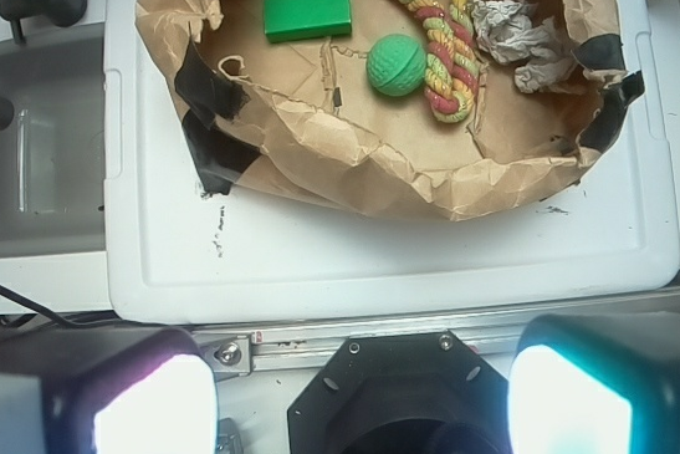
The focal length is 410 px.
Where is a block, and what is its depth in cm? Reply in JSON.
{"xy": [307, 15], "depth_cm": 28.8}
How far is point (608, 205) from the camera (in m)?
0.28
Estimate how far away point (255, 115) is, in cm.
18.8
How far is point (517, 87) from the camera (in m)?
0.29
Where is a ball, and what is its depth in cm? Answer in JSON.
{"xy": [397, 66], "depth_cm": 26.4}
